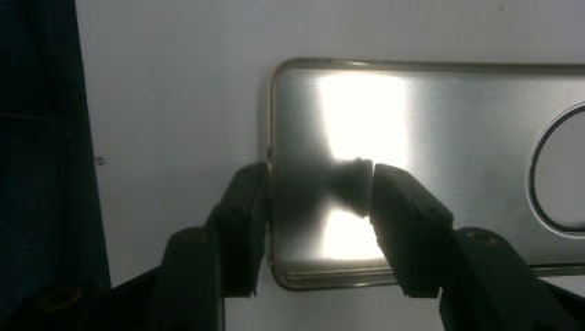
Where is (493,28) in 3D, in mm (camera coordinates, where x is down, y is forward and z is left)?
(-50, 108, -73)

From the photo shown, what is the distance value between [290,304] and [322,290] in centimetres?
1.4

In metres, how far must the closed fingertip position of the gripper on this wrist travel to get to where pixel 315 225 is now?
0.02

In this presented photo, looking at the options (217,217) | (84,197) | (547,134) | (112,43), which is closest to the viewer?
(217,217)

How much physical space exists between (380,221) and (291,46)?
64 millimetres

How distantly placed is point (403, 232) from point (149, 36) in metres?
0.10

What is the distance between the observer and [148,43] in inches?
3.76

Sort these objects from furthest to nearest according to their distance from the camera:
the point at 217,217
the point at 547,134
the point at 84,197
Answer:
the point at 84,197, the point at 547,134, the point at 217,217

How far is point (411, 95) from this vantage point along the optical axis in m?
0.11

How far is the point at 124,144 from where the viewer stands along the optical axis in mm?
100

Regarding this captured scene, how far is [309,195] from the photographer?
11.1 cm

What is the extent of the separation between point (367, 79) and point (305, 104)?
24 millimetres

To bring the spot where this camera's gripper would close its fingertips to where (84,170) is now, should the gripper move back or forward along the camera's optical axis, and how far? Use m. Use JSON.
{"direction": "forward", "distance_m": 0.062}

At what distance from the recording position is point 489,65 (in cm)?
11.0

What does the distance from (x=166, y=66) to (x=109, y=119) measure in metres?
0.03

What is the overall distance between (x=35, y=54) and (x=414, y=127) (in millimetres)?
185

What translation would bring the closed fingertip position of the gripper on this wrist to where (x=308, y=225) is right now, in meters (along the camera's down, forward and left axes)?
(0.016, 0.001, 0.003)

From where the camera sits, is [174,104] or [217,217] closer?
[217,217]

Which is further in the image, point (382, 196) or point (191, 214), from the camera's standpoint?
point (191, 214)

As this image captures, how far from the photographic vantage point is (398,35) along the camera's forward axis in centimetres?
10.4

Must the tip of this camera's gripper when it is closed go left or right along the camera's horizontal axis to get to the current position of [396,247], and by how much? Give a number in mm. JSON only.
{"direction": "right", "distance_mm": 18}

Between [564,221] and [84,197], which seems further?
[84,197]

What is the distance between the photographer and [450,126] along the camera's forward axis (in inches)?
4.42

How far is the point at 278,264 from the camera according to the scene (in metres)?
0.11

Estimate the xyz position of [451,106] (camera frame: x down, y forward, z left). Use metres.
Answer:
(-0.022, 0.111, -0.059)

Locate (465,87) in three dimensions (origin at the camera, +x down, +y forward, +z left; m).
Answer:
(-0.029, 0.110, -0.064)

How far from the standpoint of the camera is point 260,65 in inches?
3.97
